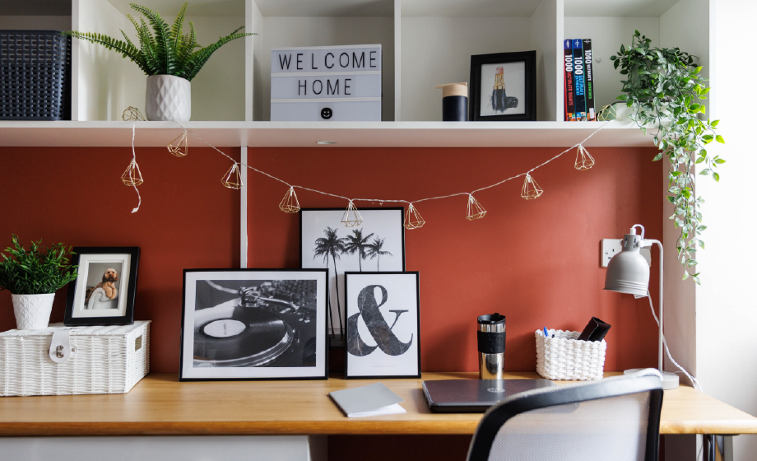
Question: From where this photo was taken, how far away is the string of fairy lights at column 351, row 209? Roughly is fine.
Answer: 168 cm

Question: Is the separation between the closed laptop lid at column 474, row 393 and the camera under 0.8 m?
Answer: No

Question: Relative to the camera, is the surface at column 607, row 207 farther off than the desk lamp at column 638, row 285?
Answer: Yes

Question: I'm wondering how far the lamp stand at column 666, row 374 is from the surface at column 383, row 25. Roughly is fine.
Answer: 132 cm

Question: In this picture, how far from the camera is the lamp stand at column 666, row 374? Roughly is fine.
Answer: 154 cm

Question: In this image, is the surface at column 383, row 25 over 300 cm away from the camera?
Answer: No

